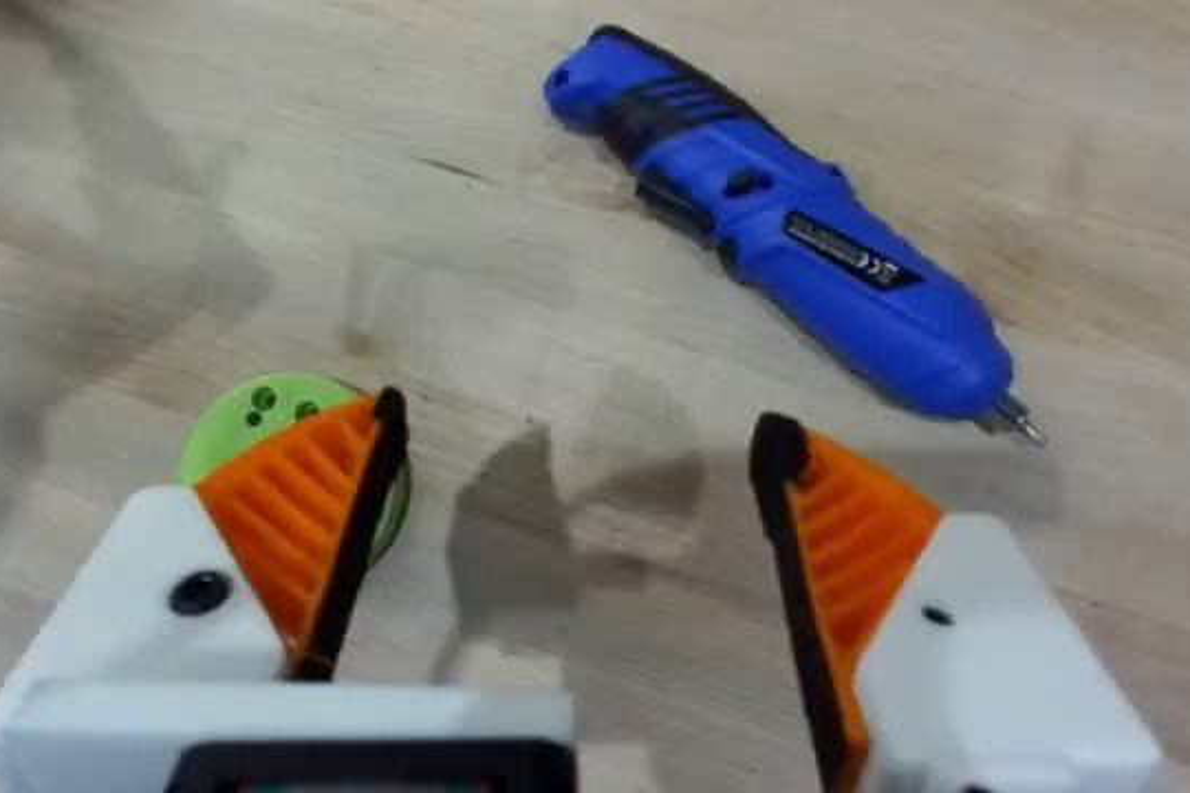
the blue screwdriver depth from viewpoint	28.7 cm.
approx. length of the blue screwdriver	21.9 cm.
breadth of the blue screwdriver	4.8 cm.
